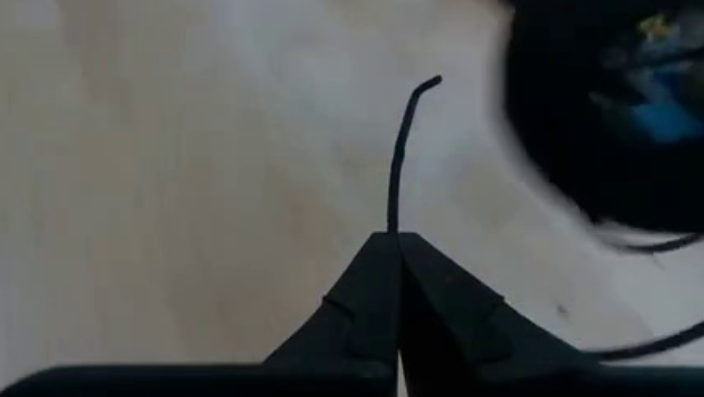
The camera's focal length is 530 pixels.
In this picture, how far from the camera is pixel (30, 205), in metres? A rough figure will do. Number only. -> 0.17
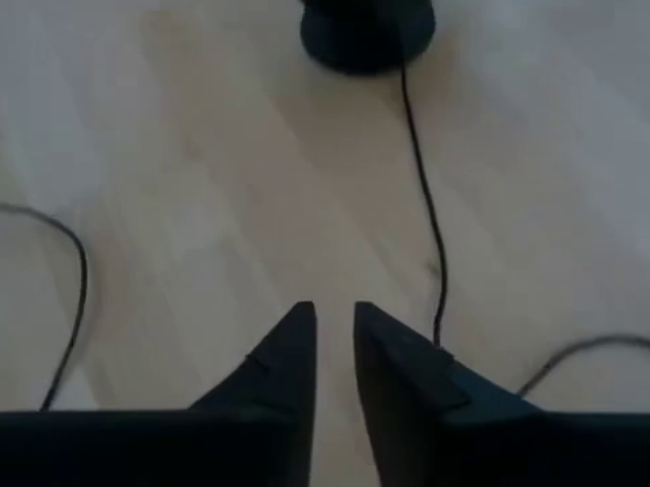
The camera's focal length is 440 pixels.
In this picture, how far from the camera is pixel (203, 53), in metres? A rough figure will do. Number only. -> 0.23
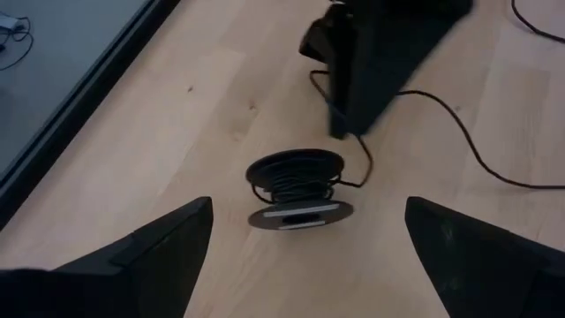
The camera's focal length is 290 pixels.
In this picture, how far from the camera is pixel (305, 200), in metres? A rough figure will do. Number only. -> 0.17
